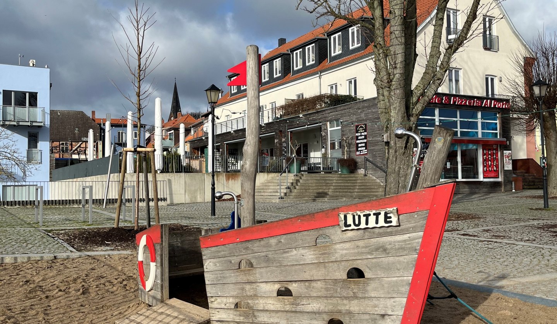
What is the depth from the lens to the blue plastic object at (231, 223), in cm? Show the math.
Edges: (234, 211), (220, 232)
True size across the line of sight ≈ 27.0 cm
Size in the image = √((234 − 220)² + (232 − 211)²) = 25 px
Focal length ≈ 490 px
Depth = focal length × true size ÷ size in the image = 490 × 27.0 ÷ 25 = 529.2 cm
